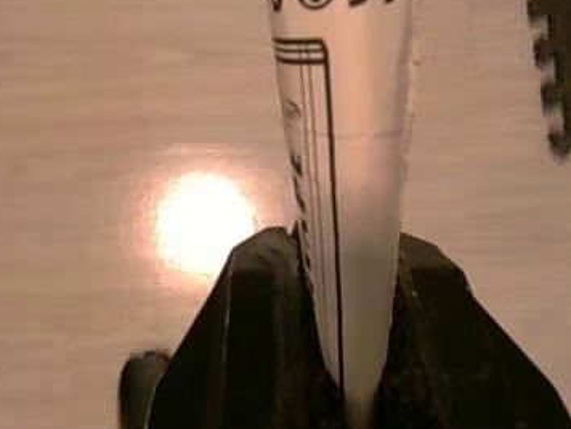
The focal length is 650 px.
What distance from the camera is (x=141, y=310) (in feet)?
2.287

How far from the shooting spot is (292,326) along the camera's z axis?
0.226ft

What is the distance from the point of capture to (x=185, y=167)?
2.407ft

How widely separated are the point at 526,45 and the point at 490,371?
788mm

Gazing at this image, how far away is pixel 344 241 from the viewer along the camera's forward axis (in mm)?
64

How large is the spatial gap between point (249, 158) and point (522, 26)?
362 millimetres

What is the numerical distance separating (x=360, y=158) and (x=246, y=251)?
2.5cm

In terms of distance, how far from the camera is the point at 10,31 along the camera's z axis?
2.623 feet

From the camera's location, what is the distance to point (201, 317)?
72 millimetres

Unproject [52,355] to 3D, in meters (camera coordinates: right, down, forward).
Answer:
(-0.246, 0.148, 0.683)

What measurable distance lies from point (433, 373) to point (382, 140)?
23 millimetres

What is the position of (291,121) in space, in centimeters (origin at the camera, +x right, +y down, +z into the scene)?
(0.0, -0.9, 6.5)

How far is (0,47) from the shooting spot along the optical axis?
2.610 ft

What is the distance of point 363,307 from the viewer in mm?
65

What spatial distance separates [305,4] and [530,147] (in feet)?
2.491

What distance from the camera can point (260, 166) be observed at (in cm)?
74.4

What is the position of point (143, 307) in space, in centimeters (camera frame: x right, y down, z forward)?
(-15.3, 9.9, 69.7)
